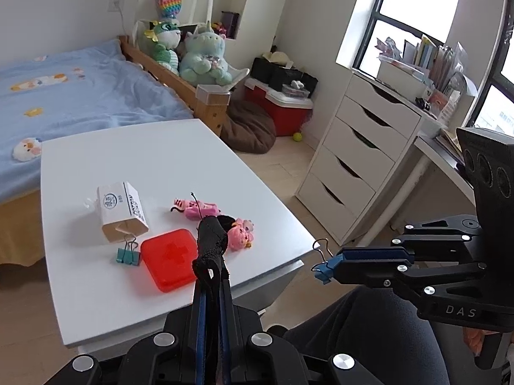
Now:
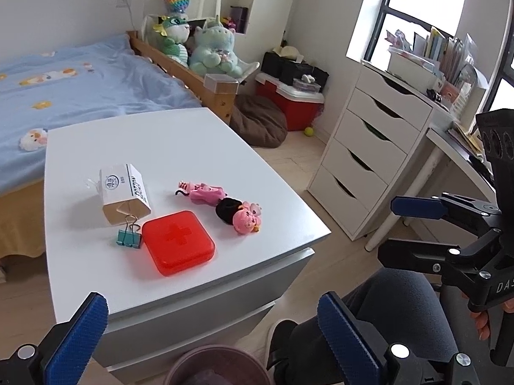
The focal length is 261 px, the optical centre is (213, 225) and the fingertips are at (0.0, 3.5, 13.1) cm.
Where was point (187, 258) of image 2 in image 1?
[185, 275]
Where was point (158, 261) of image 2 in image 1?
[157, 279]
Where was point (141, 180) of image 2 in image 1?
[138, 198]
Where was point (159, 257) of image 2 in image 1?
[158, 275]
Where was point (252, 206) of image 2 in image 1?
[245, 222]
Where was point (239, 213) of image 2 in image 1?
[233, 231]
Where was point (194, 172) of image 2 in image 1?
[187, 185]
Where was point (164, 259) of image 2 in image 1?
[163, 277]
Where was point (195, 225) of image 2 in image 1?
[191, 243]
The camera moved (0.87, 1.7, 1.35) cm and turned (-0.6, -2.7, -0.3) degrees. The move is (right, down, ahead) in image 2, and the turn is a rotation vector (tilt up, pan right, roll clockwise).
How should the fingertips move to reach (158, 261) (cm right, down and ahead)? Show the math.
Match in image 1: (157, 279)
Lens distortion: too large to triangulate
Depth ≈ 24.1 cm
Right of the camera = (x − centre x) × depth / focal length = (158 − 213) × 24.1 / 261 = -5.1 cm
Down from the camera = (y − centre y) × depth / focal length = (261 − 225) × 24.1 / 261 = 3.3 cm
From the fingertips = (right, down, depth) − fingertips = (-5.1, 3.3, 24.1) − (0.0, 3.5, 13.1) = (-5.1, -0.2, 11.0) cm
Between the fingers? no
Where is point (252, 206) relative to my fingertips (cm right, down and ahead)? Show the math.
Match in image 1: (245, 222)
Lens distortion: too large to triangulate
Depth ≈ 31.7 cm
Right of the camera = (x − centre x) × depth / focal length = (252 − 213) × 31.7 / 261 = 4.7 cm
Down from the camera = (y − centre y) × depth / focal length = (206 − 225) × 31.7 / 261 = -2.3 cm
From the fingertips = (right, down, depth) − fingertips = (4.7, -2.3, 31.7) − (0.0, 3.5, 13.1) = (4.7, -5.8, 18.6) cm
Between the fingers? no
